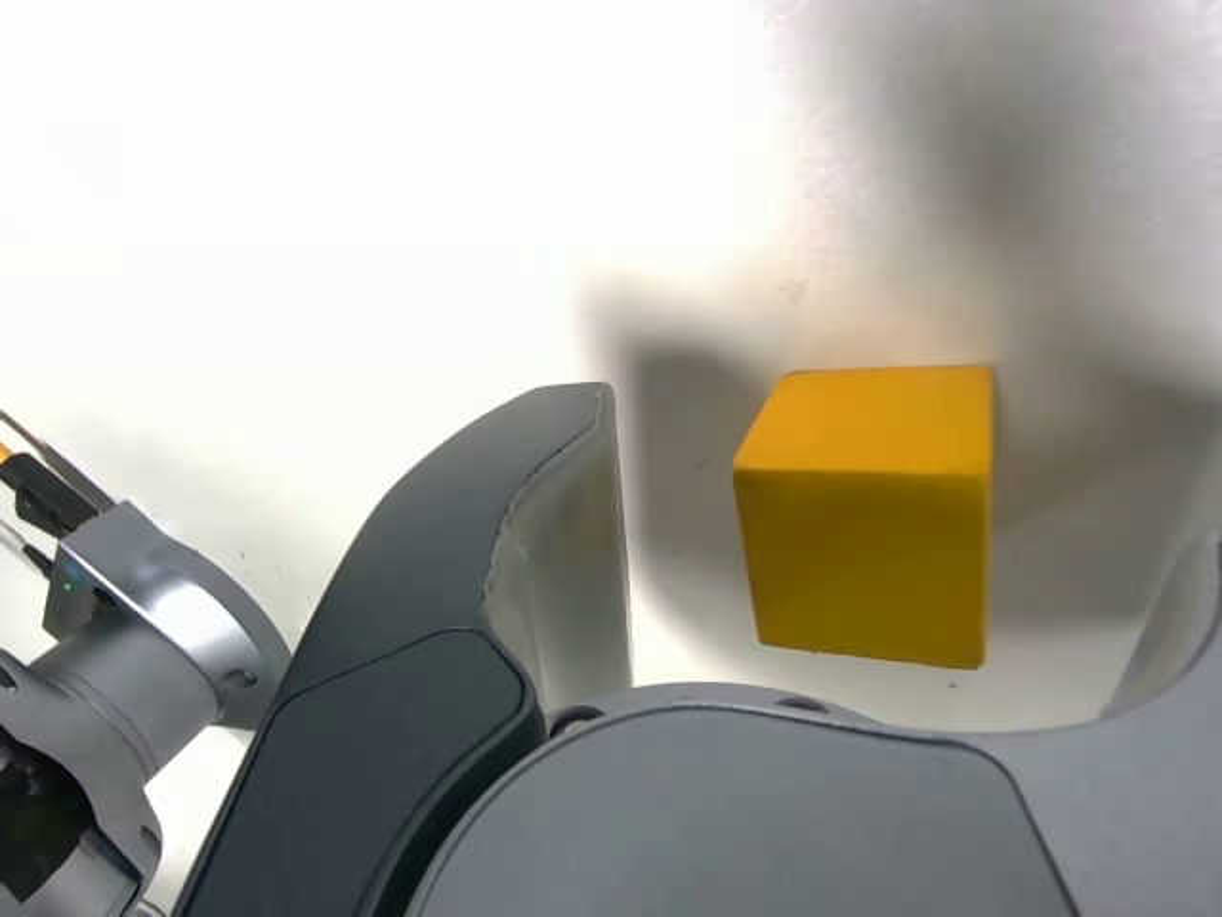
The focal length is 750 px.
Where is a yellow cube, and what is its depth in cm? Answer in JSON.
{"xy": [863, 467], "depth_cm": 11.6}
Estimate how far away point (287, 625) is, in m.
0.301
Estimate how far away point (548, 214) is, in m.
0.161
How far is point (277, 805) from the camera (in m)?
0.062
